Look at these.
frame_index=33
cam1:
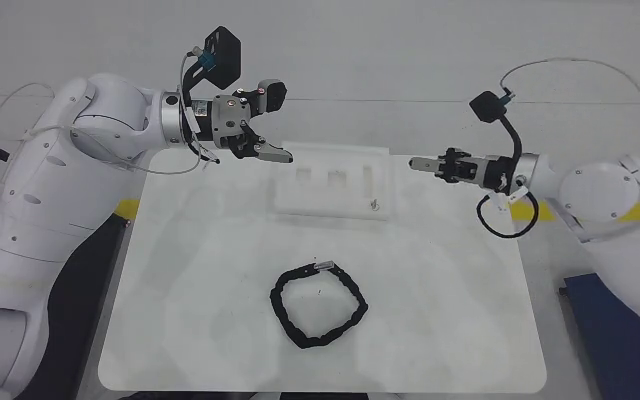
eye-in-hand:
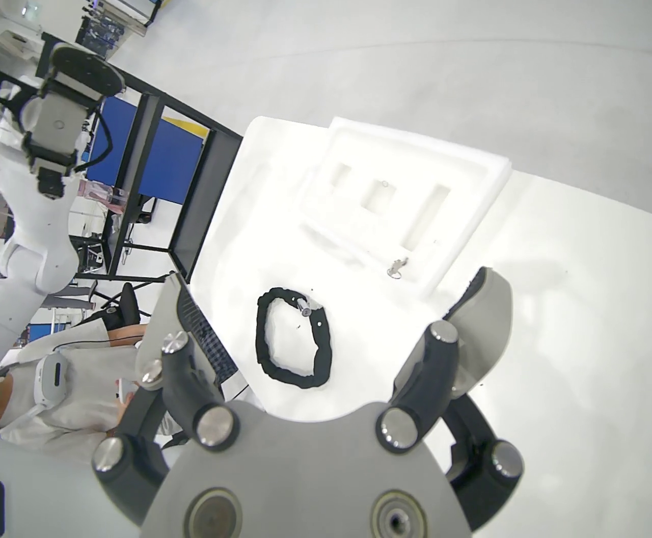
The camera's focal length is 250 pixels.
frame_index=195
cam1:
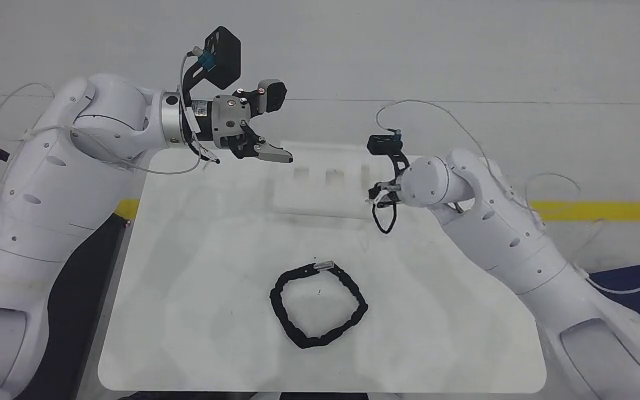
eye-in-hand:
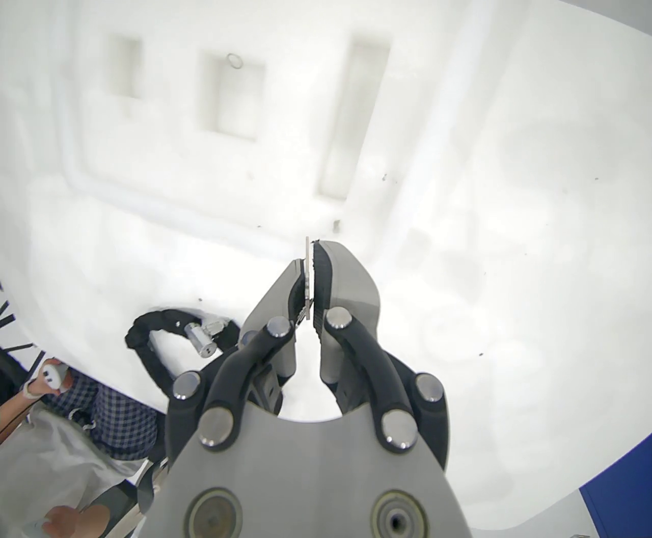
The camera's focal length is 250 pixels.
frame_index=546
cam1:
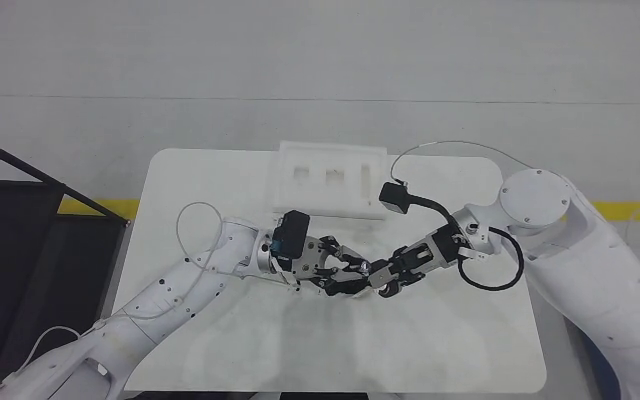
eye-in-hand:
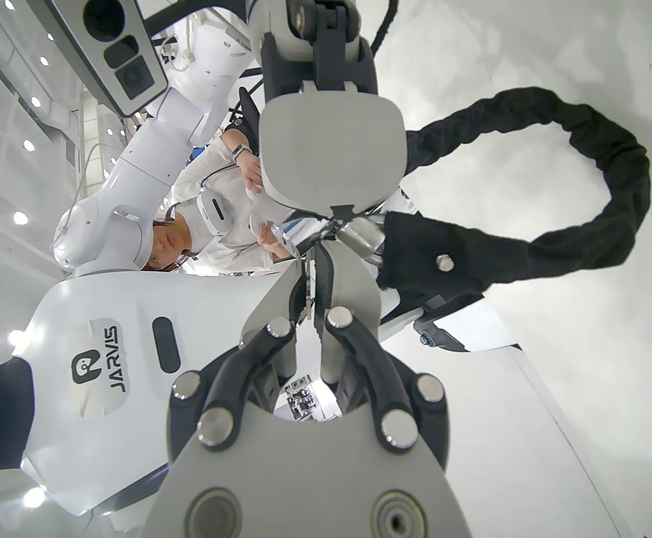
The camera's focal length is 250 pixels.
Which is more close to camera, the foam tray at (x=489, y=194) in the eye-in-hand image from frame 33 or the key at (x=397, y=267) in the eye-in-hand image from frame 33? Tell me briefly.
The foam tray is closest.
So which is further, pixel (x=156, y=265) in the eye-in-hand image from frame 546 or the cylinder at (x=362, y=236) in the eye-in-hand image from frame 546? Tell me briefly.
Probably pixel (x=156, y=265) in the eye-in-hand image from frame 546.
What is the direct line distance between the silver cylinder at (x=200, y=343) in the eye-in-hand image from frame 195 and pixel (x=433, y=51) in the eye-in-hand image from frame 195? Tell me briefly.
Best guess: 308 mm.
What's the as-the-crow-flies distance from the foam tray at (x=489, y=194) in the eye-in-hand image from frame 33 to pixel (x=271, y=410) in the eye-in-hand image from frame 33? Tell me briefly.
I'd say 562 mm.
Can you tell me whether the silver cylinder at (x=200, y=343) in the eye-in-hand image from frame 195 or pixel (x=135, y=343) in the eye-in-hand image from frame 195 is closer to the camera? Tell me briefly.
The silver cylinder at (x=200, y=343) in the eye-in-hand image from frame 195 is closest.
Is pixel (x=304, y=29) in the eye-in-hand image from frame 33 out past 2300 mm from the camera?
Nope
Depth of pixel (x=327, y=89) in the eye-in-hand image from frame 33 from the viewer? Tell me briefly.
Looks like 1361 mm.
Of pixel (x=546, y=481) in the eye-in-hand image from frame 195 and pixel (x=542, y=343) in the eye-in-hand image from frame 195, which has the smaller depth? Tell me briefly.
Going with pixel (x=542, y=343) in the eye-in-hand image from frame 195.
